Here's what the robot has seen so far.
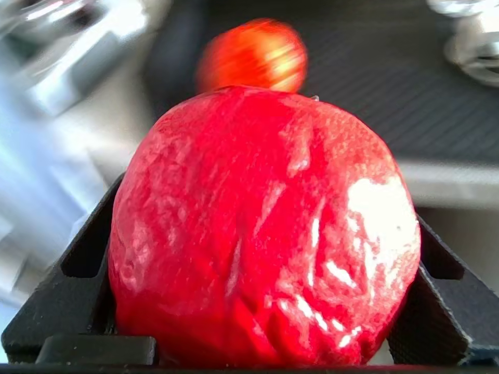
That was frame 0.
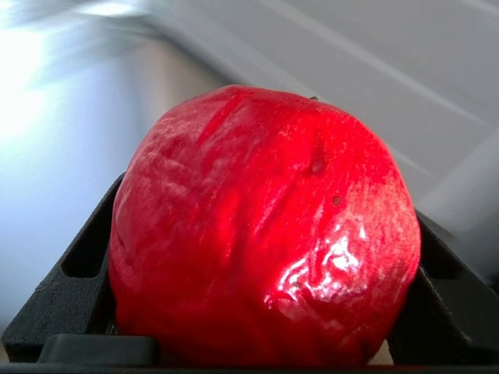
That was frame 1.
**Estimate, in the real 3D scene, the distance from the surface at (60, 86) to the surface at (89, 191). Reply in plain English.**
It comes to 17.5 centimetres.

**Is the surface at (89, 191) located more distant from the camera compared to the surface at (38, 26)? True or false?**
true

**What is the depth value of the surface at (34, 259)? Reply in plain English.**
The camera is 57.9 centimetres from the surface at (34, 259).

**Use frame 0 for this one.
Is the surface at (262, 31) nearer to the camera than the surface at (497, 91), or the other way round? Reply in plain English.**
Looks like the surface at (262, 31).

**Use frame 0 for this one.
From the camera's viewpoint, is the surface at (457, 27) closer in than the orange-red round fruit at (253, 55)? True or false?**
false

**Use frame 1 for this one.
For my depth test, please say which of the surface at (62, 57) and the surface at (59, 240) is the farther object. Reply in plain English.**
The farther one is the surface at (59, 240).

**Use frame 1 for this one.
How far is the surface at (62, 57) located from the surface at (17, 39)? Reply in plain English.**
About 5.0 centimetres, straight-line.

